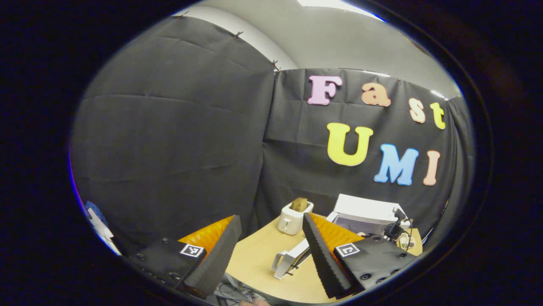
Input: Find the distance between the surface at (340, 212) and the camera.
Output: 50.9 cm
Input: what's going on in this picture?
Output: a fisheye view past two gripper fingers shows a light wooden table with some white items on it, in front of black curtains with colourful letters on them.
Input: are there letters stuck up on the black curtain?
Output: yes, there are several letters on it.
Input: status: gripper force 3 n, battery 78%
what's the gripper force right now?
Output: the gripper force is 3 n.
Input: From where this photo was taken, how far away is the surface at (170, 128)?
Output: 52.0 cm
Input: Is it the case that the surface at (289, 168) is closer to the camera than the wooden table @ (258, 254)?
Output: no
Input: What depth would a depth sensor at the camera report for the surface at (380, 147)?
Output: 78.8 cm
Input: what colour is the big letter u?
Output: yellow-green
